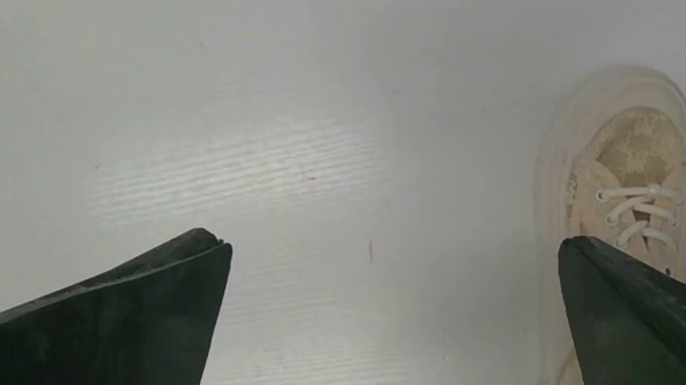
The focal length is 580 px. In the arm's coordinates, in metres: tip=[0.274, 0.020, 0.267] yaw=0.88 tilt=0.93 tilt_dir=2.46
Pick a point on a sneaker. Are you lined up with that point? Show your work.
Sneaker: pixel (616, 154)
Spot straight below the gripper: (401, 221)
Offset right in the picture ≈ 0.138 m
Offset up in the picture ≈ 0.044 m
Picture right, in the arm's axes = (cos(yaw), sin(yaw)) = (cos(0.88), sin(0.88)) = (0.637, 0.771)
Picture up, in the arm's axes = (-sin(yaw), cos(yaw)) = (-0.771, 0.637)
Move = offset right · picture right + offset up · picture up = 0.138 · (0.637, 0.771) + 0.044 · (-0.771, 0.637) = (0.054, 0.134) m
Goal = tip + move = (0.274, 0.020) + (0.054, 0.134) = (0.328, 0.154) m
Distance to move = √(0.054² + 0.134²) = 0.144 m
Lined up (within 0.02 m)? 0.144 ≥ 0.02, so no
